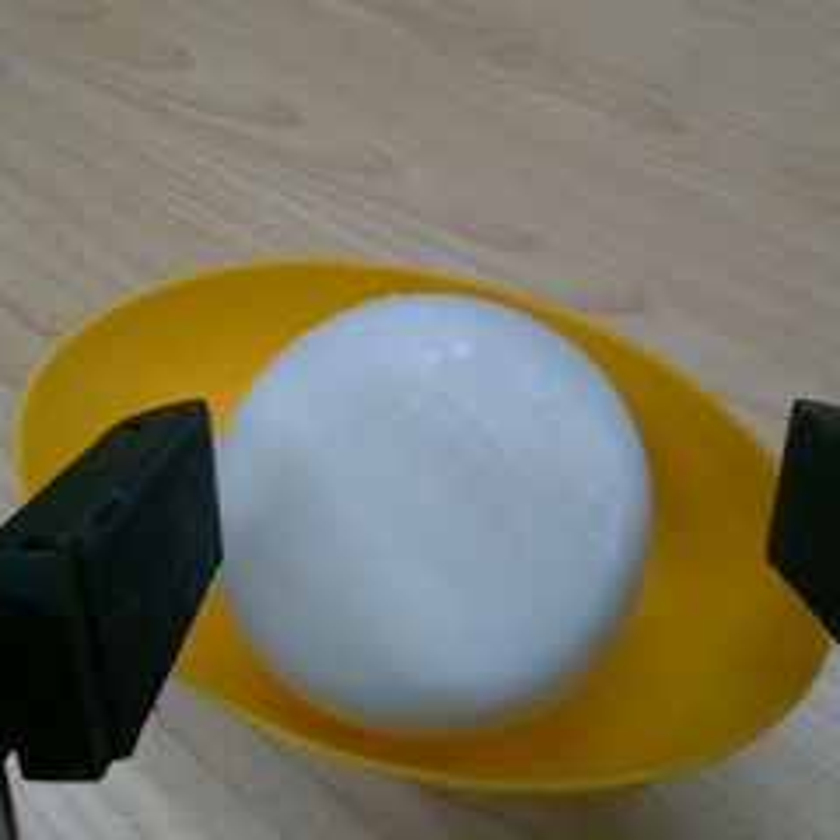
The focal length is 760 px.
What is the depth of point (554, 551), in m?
0.10
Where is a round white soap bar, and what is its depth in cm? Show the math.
Position in the image: (435, 474)
Opposite edges: (434, 295), (434, 733)
Size in the image = 733 - 295 = 438 px
Real size ~ 6.2 cm
Distance from the camera = focal length * real size / size in the image = 760 * 6.2 / 438 = 10.8 cm
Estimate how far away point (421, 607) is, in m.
0.10
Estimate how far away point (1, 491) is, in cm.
18.0
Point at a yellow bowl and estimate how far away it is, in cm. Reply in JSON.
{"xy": [708, 670], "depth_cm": 11.1}
